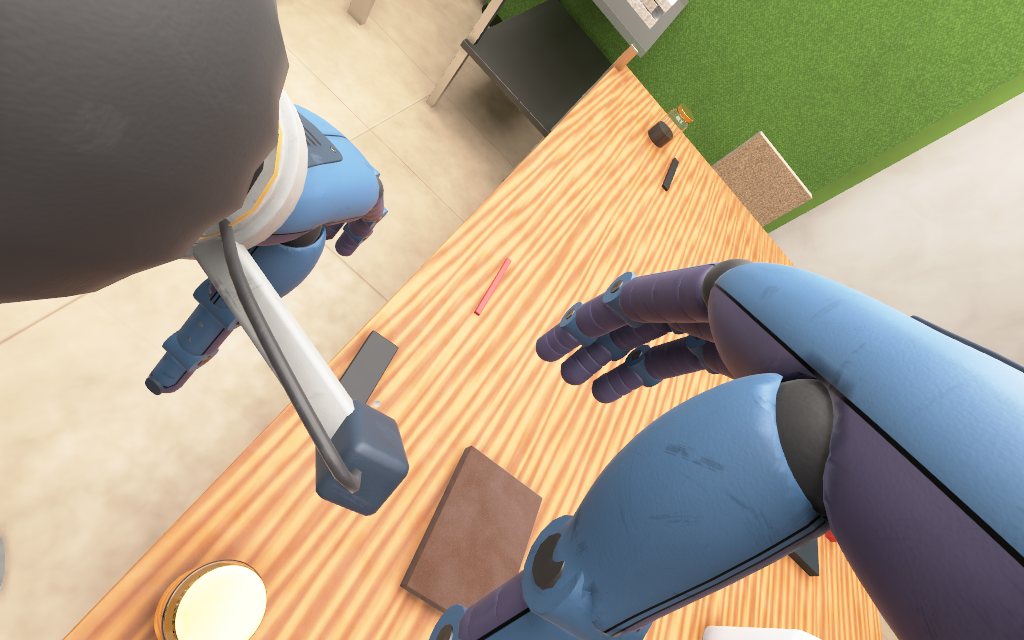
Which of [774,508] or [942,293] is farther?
[942,293]

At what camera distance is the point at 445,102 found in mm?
2422

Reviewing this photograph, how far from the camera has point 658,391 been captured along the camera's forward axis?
3.866 feet

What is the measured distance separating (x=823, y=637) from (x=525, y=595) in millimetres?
1488

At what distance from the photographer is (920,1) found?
2.277m

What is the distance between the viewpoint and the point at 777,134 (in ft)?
9.345

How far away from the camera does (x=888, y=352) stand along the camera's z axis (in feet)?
0.239

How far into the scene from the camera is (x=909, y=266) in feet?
11.438

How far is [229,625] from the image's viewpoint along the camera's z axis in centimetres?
42.3

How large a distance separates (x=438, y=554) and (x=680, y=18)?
3.032 m

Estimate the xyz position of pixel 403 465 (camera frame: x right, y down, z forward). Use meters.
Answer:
(-0.028, 0.037, 0.123)

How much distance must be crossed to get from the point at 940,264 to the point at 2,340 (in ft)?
15.733

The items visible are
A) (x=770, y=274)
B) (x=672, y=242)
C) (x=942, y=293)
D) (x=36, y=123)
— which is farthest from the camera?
(x=942, y=293)

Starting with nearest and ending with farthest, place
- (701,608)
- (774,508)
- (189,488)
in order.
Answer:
(774,508), (701,608), (189,488)

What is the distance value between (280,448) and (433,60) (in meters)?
2.425

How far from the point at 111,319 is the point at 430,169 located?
1323mm

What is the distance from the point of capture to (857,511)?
6.4 centimetres

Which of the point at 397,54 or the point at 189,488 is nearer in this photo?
the point at 189,488

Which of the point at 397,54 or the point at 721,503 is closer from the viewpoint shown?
the point at 721,503

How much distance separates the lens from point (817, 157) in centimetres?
284.1

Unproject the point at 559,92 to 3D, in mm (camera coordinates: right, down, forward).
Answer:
(235, -1125, 2376)

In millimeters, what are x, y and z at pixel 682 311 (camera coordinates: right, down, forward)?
(51, -3, 144)

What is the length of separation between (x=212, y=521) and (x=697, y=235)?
5.327 ft
